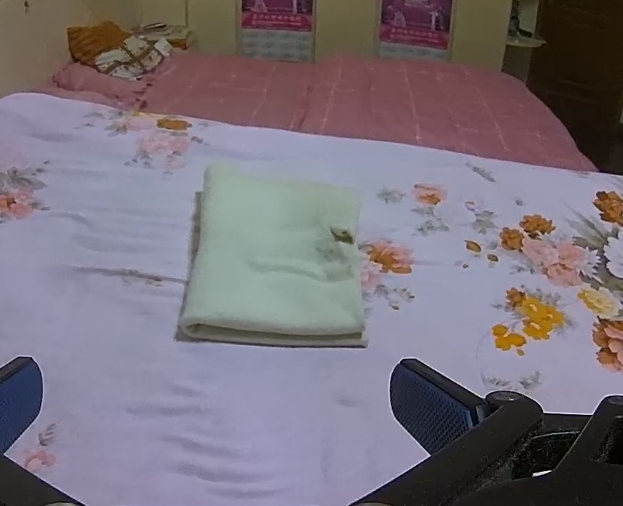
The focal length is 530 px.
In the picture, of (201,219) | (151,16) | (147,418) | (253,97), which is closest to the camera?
(147,418)

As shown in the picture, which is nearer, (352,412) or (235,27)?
(352,412)

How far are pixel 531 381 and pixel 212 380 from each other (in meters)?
0.32

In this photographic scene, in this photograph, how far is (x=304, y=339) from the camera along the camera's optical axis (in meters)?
0.53

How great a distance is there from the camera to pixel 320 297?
55.5cm

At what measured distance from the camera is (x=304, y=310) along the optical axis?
0.54 meters

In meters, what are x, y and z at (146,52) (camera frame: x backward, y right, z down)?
(-2.174, -0.714, -0.898)

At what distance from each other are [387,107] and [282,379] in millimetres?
1491

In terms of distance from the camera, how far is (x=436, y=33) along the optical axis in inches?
108.74

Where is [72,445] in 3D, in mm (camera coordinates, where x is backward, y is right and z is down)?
(-397, -195, 166)

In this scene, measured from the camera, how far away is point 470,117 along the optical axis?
5.949ft

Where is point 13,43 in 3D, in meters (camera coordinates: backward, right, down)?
(-1.493, -0.982, -0.716)

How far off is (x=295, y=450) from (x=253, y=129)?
2.023 feet

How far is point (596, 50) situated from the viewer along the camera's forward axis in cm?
316.0

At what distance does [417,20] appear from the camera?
2.73m

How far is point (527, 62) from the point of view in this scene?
319.6 centimetres

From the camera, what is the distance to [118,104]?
5.834 ft

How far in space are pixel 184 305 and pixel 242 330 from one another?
63 millimetres

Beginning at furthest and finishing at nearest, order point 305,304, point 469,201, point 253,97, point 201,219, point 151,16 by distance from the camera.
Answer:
point 151,16 > point 253,97 > point 469,201 > point 201,219 > point 305,304

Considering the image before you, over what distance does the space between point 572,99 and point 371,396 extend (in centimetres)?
363.1

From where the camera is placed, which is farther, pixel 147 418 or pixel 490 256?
pixel 490 256

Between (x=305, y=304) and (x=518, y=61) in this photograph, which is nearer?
(x=305, y=304)

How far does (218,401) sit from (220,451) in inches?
2.14
